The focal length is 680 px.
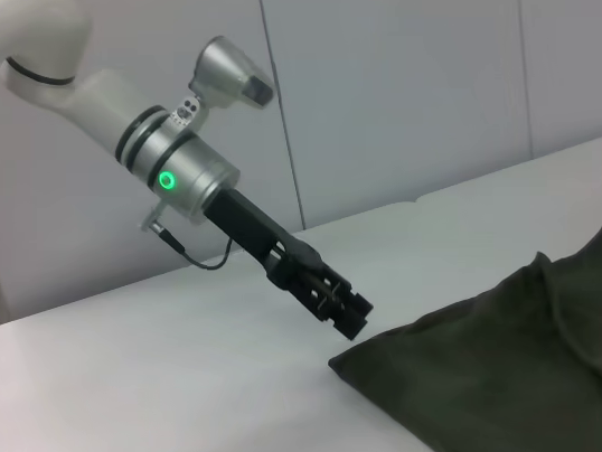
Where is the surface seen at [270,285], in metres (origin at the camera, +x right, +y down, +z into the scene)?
(-0.034, 0.067, 0.758)

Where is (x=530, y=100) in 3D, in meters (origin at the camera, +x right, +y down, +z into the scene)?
(0.335, -0.184, 1.000)

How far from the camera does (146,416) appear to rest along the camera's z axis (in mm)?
552

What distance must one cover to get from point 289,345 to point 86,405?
0.599 ft

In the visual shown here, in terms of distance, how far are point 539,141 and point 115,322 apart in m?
0.67

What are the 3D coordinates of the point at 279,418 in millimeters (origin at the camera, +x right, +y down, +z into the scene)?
(-16, 145, 514)

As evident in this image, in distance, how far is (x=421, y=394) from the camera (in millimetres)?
508

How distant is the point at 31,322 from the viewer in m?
0.78

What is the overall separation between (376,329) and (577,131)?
0.61m

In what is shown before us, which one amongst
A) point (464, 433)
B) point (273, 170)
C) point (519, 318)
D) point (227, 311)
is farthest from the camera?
point (273, 170)

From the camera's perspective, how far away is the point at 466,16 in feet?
3.02

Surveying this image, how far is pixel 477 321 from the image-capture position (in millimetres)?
587

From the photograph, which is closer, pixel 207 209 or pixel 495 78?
pixel 207 209

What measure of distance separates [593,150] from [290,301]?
55.9cm

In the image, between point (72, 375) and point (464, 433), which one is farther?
point (72, 375)

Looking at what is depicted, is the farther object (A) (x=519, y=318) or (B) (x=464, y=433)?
(A) (x=519, y=318)

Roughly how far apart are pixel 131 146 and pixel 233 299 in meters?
0.28

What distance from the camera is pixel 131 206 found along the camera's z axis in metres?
0.83

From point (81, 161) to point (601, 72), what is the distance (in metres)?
0.77

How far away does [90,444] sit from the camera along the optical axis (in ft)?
1.74

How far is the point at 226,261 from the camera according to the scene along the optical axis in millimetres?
859

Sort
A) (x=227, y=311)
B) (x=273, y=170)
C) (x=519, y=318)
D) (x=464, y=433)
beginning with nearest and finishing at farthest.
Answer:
(x=464, y=433) < (x=519, y=318) < (x=227, y=311) < (x=273, y=170)

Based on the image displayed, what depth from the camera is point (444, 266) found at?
0.72m
